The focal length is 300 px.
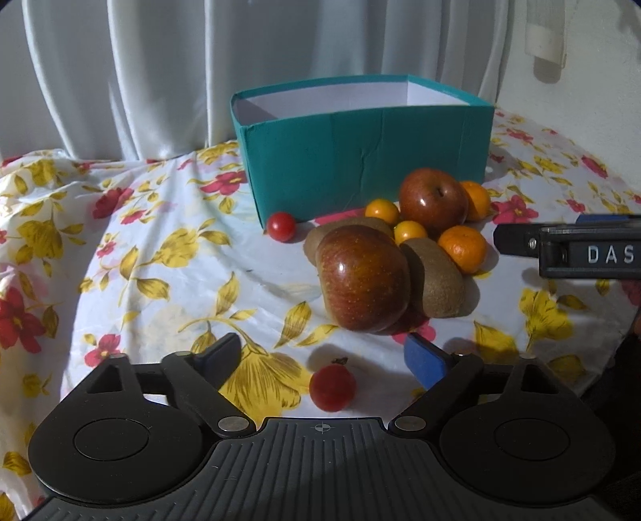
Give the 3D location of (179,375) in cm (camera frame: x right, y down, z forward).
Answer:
(-4.3, 3.4, 8.1)

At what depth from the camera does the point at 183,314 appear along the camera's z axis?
8.92 inches

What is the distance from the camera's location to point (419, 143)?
275 millimetres

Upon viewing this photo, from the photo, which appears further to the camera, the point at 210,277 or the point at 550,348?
the point at 210,277

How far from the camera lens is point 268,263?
0.868 feet

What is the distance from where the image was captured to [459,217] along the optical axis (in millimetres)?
246

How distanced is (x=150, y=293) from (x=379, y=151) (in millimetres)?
254

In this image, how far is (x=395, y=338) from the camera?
200mm

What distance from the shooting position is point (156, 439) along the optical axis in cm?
5.0

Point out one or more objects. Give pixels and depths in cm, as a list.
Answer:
- loose cherry tomato (331, 387): 15.9 cm

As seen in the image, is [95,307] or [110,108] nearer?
[95,307]

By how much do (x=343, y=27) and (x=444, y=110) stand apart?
342 mm

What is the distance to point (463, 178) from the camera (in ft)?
1.07

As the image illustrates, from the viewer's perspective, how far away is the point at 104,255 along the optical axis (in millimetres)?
297

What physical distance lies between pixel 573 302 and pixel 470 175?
0.20 m

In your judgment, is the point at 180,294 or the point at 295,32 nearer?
the point at 180,294

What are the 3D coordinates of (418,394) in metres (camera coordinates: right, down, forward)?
(0.061, 0.081, 0.167)

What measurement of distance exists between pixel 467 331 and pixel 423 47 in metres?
0.60
